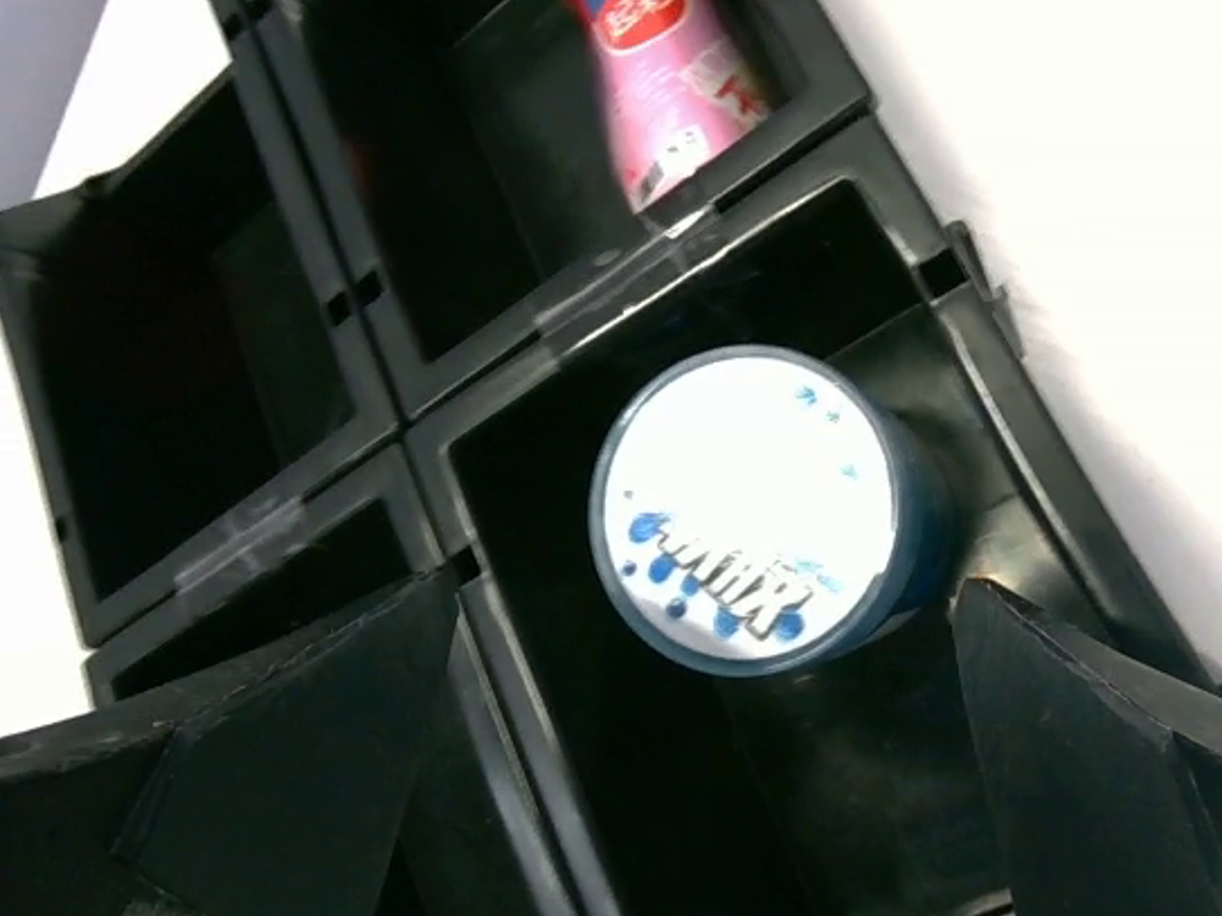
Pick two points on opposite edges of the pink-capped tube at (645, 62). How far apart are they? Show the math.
Real span: about 3.5 cm
Edge pixels: (597, 79), (728, 35)
Apparent span = sqrt((728 - 597)^2 + (79 - 35)^2) = 138 px
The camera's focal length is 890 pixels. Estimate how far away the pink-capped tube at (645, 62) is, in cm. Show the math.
Distance = focal length * real span / apparent span = 890 * 3.5 / 138 = 22.6 cm
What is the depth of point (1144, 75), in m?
0.214
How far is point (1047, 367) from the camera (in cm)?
21.8
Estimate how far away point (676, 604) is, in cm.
17.2
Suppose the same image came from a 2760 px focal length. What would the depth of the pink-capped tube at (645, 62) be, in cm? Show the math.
Distance = focal length * real span / apparent span = 2760 * 3.5 / 138 = 70.0 cm
